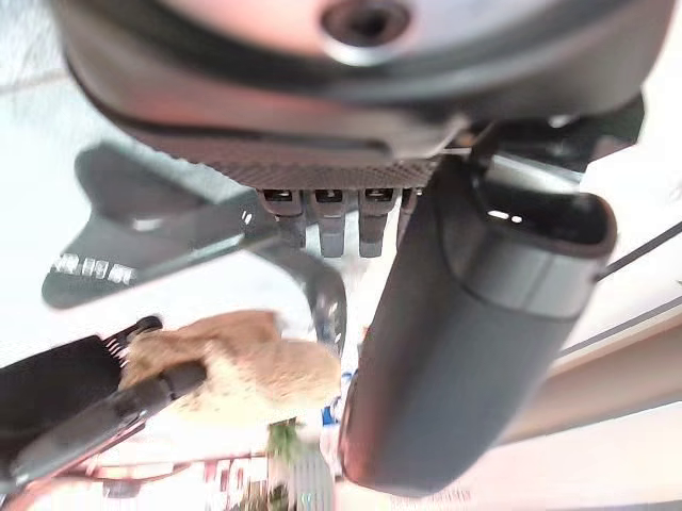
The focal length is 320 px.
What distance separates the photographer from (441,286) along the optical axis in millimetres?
62

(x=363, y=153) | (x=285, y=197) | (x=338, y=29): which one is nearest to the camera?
(x=338, y=29)

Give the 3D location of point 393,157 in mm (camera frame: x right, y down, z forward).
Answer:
(7, -23, 65)

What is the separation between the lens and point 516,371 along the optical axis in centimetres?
6.8

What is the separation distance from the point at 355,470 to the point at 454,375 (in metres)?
0.054

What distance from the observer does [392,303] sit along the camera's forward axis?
0.248 ft

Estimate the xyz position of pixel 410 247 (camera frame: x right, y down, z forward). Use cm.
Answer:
(1.1, -0.5, 6.9)

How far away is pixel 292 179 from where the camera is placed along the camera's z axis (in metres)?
0.087

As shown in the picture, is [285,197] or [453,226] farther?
[285,197]

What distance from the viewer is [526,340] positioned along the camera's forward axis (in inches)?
2.48

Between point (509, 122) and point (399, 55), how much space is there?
0.022m

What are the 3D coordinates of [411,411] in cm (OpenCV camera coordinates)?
(1.3, 3.4, 7.8)

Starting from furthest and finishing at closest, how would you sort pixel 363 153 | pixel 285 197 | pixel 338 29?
pixel 285 197
pixel 363 153
pixel 338 29

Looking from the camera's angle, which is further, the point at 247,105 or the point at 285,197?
the point at 285,197

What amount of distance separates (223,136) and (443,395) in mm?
71

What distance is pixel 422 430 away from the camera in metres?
0.081

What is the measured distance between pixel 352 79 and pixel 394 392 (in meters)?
0.067

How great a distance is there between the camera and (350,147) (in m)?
0.061

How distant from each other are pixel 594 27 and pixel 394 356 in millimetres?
66

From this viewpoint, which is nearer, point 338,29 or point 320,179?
point 338,29

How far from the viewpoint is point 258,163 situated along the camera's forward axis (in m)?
0.074

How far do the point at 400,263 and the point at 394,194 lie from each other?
0.058 meters

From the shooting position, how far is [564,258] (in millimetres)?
54
